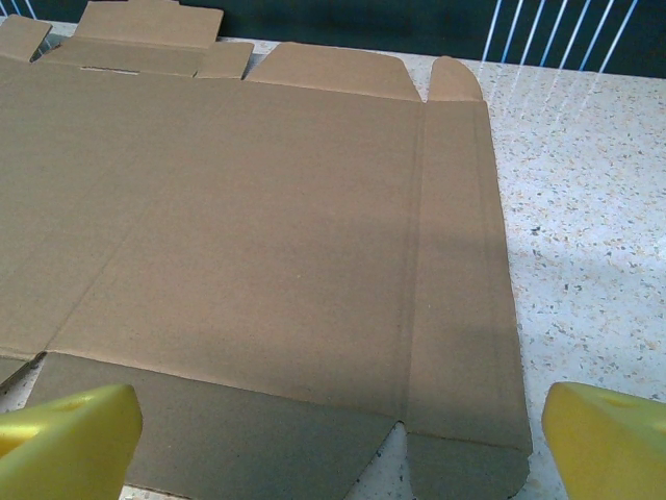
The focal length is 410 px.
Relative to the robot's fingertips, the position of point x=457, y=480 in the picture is lower.
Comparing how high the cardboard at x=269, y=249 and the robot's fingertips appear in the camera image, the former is higher.
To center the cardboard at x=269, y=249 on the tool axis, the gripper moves 1.5 inches to the left and 1.0 inches down.
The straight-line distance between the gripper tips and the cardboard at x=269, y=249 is 5.7 inches.
